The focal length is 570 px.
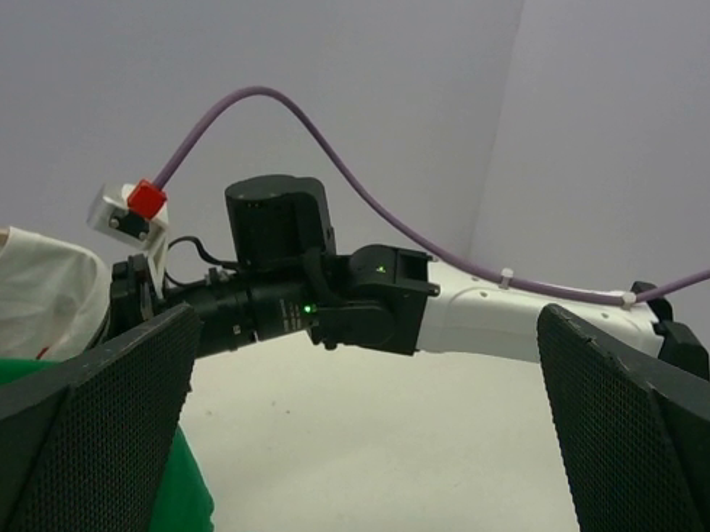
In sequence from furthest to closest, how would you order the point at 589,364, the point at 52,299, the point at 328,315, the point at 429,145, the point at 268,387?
the point at 429,145, the point at 268,387, the point at 52,299, the point at 328,315, the point at 589,364

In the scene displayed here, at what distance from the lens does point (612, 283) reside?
99.5cm

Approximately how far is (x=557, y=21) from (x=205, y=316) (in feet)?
2.954

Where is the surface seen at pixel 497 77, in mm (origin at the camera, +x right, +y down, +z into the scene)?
(285, -376, 1099)

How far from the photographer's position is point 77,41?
0.692 metres

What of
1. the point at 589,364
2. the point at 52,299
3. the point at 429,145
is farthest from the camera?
the point at 429,145

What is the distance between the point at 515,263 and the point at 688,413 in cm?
114.2

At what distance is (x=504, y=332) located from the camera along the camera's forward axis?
42.1cm

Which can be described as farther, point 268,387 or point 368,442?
point 268,387

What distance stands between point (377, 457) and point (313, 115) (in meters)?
0.531

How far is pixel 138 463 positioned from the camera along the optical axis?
116mm

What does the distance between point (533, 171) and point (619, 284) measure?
279 mm

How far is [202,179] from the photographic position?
2.829 feet

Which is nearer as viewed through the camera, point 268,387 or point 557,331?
point 557,331

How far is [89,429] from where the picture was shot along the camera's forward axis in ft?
0.323

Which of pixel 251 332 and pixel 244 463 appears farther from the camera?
pixel 244 463

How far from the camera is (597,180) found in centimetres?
98.9

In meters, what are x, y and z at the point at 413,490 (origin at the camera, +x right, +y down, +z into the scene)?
(0.076, 0.287, 0.725)

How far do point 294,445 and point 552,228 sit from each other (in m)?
0.648

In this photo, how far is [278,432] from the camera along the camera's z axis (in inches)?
31.08

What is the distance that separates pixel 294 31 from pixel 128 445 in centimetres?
81.6

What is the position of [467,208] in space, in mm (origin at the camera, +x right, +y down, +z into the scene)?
(248, -128, 1228)

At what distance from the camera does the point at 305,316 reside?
1.406ft
